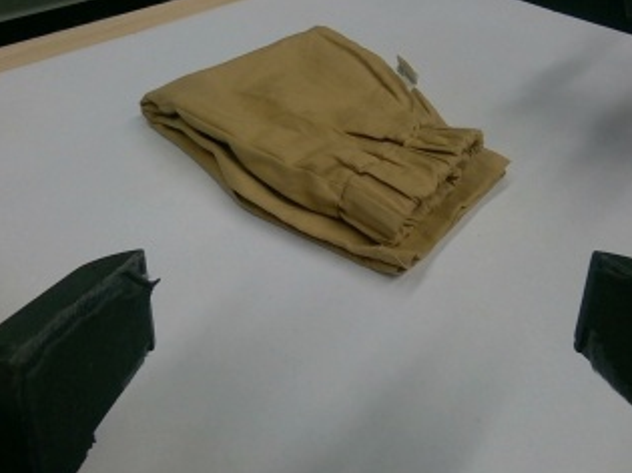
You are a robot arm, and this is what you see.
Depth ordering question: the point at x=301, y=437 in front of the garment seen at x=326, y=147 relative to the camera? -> Yes
